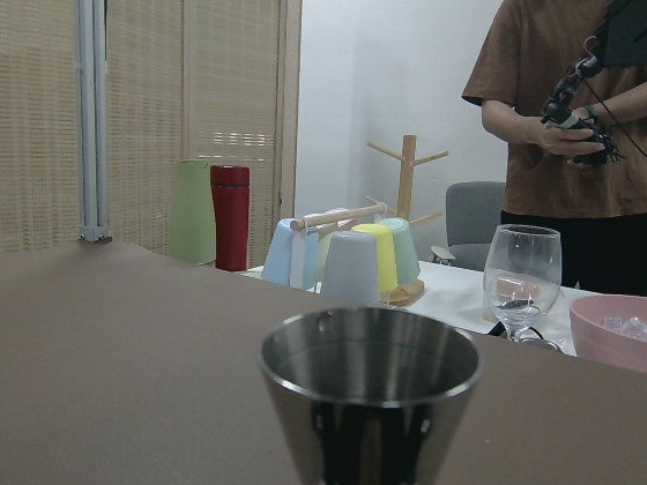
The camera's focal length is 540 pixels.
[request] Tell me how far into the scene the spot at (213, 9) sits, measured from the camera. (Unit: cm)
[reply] 161.9 cm.
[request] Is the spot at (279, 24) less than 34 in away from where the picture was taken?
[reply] No
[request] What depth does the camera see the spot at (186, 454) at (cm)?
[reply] The camera is 29.7 cm from the spot at (186, 454).
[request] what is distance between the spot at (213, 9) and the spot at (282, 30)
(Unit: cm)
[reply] Looks like 30.9 cm.
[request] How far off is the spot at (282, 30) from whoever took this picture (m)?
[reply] Its depth is about 1.860 m.
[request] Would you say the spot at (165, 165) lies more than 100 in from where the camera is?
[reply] No
